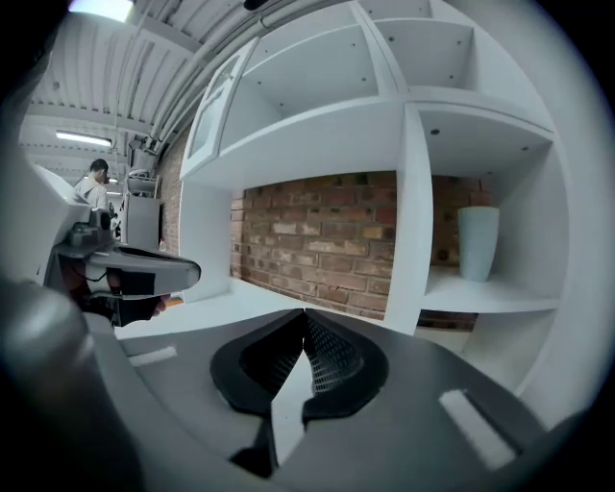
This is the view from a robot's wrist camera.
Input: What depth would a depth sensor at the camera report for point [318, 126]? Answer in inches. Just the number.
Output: 8.1
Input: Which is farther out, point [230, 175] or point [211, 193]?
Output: point [211, 193]
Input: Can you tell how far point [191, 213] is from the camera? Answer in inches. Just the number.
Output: 19.1
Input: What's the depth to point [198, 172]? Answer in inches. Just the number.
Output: 15.3
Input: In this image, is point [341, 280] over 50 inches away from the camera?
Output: No.
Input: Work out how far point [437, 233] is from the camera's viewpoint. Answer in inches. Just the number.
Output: 13.6
